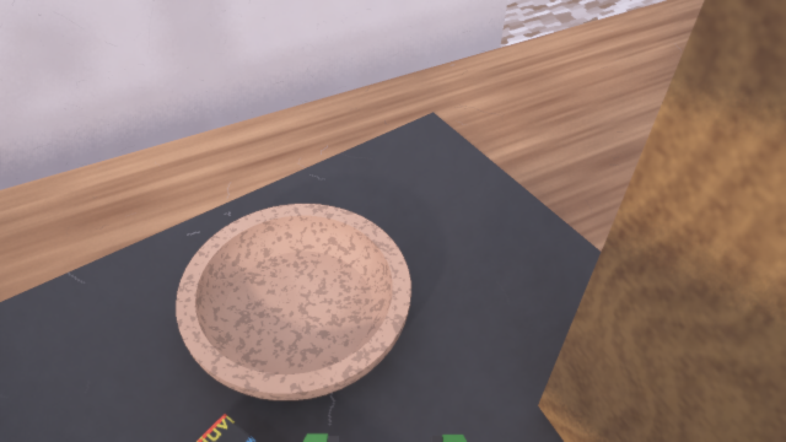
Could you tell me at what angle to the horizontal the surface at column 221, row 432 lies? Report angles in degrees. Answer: 0°
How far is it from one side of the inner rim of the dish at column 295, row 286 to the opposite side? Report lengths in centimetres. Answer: 4.9 centimeters
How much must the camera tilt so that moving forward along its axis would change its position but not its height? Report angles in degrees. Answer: 47°
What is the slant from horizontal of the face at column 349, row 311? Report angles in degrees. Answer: 0°
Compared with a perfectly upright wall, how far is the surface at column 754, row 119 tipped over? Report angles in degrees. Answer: 0°
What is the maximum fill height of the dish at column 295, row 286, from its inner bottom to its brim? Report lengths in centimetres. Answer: 0.9 centimeters
